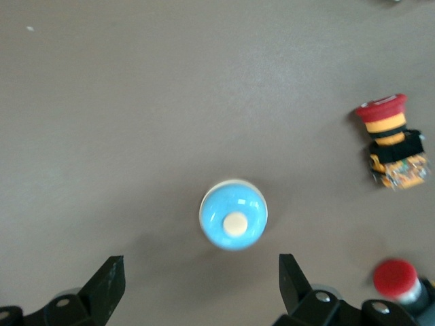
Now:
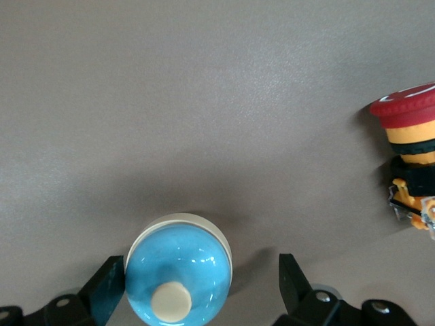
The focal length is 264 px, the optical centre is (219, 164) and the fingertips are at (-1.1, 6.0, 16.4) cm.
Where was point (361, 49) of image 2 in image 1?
[350, 73]
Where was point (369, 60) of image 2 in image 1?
[355, 81]
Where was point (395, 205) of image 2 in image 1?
[373, 172]
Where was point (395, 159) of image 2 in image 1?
[372, 143]
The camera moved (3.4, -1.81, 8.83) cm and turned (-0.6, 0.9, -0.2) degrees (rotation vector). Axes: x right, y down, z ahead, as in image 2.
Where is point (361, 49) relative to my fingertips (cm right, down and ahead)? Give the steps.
Match in image 1: (350, 73)
Lens distortion: small
Corrected for the turn = (350, 73) rotated by (0.6, -0.9, 0.2) degrees = (346, 71)
Disparity in y = 71 - 49 = 22 px
Pixels from centre = 71 - 164 = -93 px
Depth = (focal length · move down - pixels from centre · move ahead) / disparity = (264 · (-1.81) - (-93) · 8.83) / 22 = (-477.84 - (-821.19)) / 22 = 343.35 / 22 = 15.6 cm
Right of the camera ≈ 8.5 cm
Down from the camera ≈ -6.9 cm
From the fingertips = (right, down, depth) - fingertips = (8.5, -6.9, 15.6) - (-1.1, 6.0, 16.4) = (9.6, -12.9, -0.8) cm
Between the fingers? no
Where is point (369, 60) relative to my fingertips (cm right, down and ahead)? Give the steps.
Match in image 1: (355, 81)
Lens distortion: small
Corrected for the turn = (355, 81) rotated by (0.6, -0.9, 0.2) degrees = (351, 79)
Disparity in y = 79 - 60 = 19 px
Pixels from centre = 79 - 164 = -85 px
Depth = (focal length · move down - pixels from centre · move ahead) / disparity = (264 · (-1.81) - (-85) · 8.83) / 19 = (-477.84 - (-750.55)) / 19 = 272.71 / 19 = 14.4 cm
Right of the camera = (x - centre x) · depth / focal length = (369 - 219) · 14.4 / 264 = 8.2 cm
Down from the camera = (y - centre y) · depth / focal length = (60 - 164) · 14.4 / 264 = -5.7 cm
From the fingertips = (right, down, depth) - fingertips = (8.2, -5.7, 14.4) - (-1.1, 6.0, 16.4) = (9.3, -11.7, -2.0) cm
Between the fingers? no
